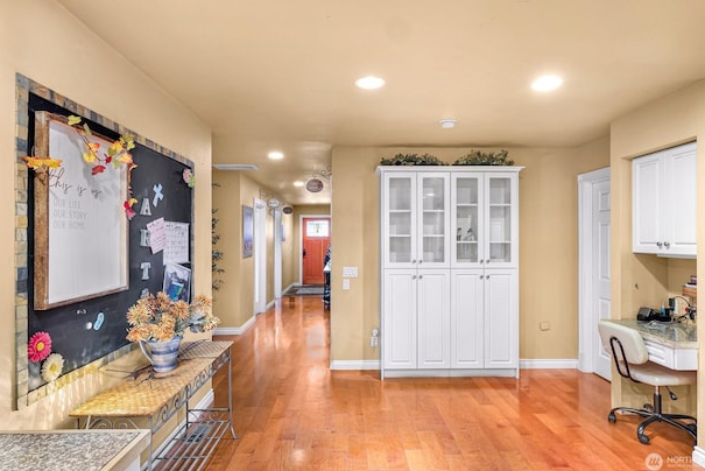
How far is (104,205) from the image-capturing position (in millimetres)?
2067

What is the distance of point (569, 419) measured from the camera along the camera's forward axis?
3316 mm

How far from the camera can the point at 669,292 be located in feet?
10.8

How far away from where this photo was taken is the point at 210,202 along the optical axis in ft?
12.2

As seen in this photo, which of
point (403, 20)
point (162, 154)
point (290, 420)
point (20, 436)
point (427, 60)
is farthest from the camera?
point (290, 420)

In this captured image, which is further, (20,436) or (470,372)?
(470,372)

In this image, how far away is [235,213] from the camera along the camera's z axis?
624 cm

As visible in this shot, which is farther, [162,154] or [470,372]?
[470,372]

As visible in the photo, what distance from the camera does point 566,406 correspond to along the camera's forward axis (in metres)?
3.57

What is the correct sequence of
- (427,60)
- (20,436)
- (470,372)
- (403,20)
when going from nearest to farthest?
(20,436)
(403,20)
(427,60)
(470,372)

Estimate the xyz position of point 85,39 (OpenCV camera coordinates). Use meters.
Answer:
(-1.28, -0.94, 1.96)

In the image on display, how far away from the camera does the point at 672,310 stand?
3.17m

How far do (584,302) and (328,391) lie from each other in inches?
117

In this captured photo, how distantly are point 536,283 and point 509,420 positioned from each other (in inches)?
73.0

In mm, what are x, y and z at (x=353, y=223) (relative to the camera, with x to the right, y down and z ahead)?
(15, -140, 4625)

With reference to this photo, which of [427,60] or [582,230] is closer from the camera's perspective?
[427,60]

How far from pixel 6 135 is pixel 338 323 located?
358cm

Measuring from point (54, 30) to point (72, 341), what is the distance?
134 cm

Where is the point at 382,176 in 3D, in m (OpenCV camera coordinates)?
(0.32, -0.62, 4.30)

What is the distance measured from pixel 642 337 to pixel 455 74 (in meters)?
2.31

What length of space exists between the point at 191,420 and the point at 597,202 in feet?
14.7

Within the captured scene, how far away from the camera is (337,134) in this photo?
13.2 ft

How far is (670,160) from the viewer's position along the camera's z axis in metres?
2.91
